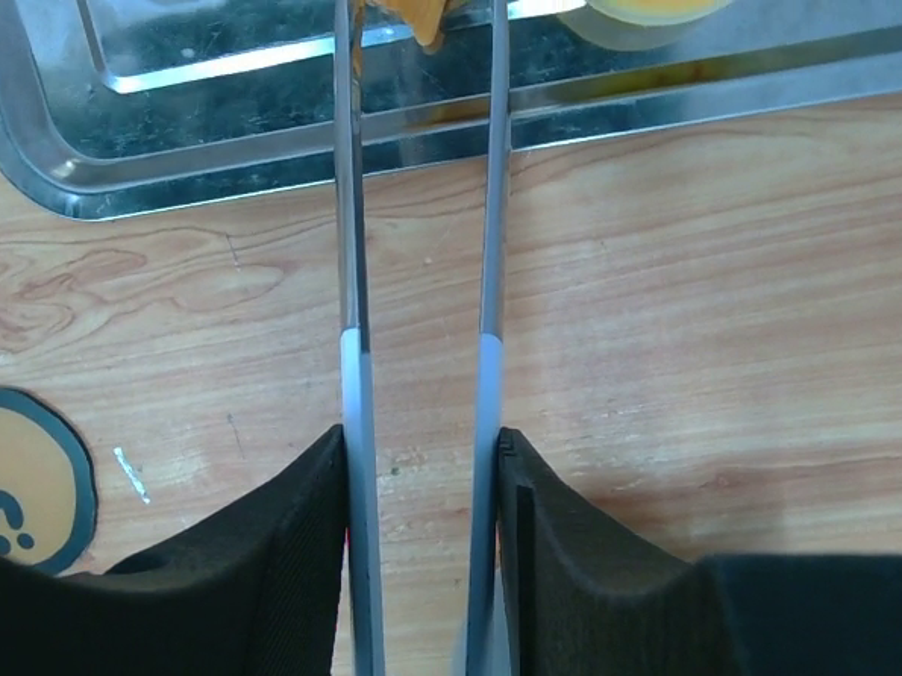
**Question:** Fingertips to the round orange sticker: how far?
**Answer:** 0.217 m

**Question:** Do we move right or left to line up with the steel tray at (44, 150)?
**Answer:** Left

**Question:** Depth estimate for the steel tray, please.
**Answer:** 0.223 m

